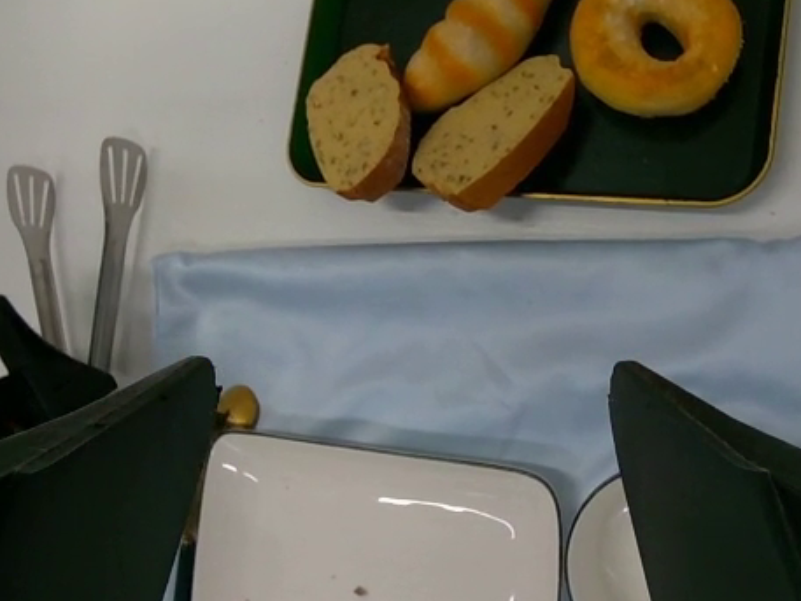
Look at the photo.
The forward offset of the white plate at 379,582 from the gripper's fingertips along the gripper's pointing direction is 53 mm.
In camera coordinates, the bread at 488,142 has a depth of 395 mm.
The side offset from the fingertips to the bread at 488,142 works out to 34 mm right.
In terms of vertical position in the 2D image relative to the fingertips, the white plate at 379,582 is further down.
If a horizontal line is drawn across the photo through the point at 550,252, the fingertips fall below it.
